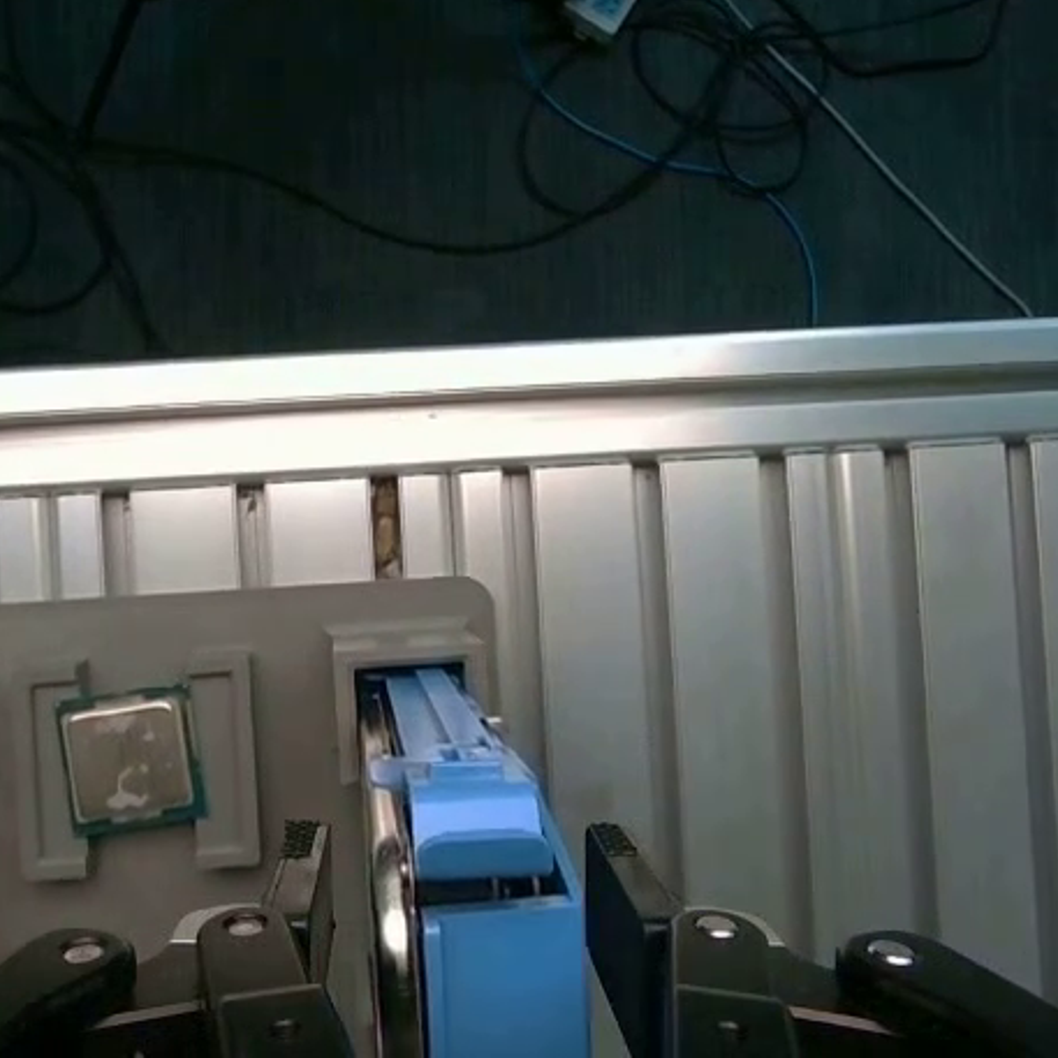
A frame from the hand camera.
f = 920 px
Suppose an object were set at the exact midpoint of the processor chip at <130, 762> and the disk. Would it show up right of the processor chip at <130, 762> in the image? yes
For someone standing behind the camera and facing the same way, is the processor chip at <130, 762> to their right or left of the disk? left
